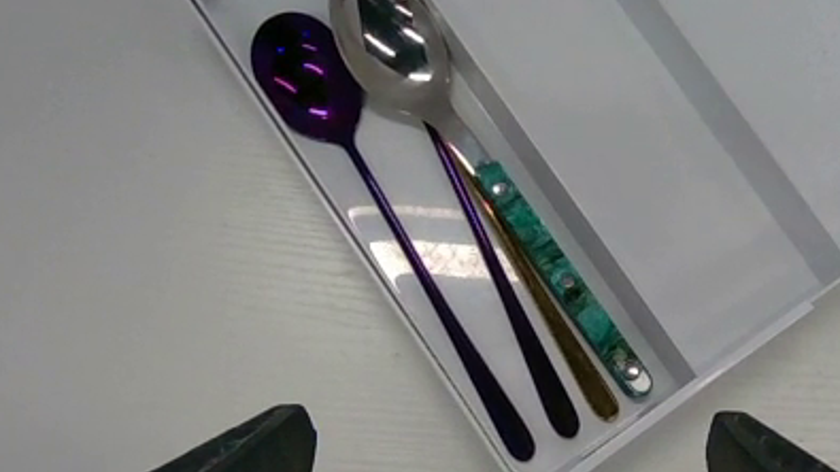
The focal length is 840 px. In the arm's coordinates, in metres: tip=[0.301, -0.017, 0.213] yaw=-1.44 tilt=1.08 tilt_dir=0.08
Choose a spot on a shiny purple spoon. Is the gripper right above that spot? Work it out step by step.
Shiny purple spoon: pixel (305, 79)
Going straight down, the gripper lands at: (482, 464)
Gap right in the image: about -0.076 m
Gap up in the image: about 0.153 m
Image right, in the arm's axes = (cos(yaw), sin(yaw)) = (cos(-1.44), sin(-1.44)) = (0.130, -0.991)
Image up, in the arm's axes = (-sin(yaw), cos(yaw)) = (0.991, 0.130)
Move = gap right * image right + gap up * image up = -0.076 * (0.130, -0.991) + 0.153 * (0.991, 0.130) = (0.142, 0.095) m
New position = tip + move = (0.301, -0.017) + (0.142, 0.095) = (0.443, 0.078) m
Distance to move = sqrt(0.142^2 + 0.095^2) = 0.171 m
Lined up (within 0.02 m)? 0.171 >= 0.02, so no
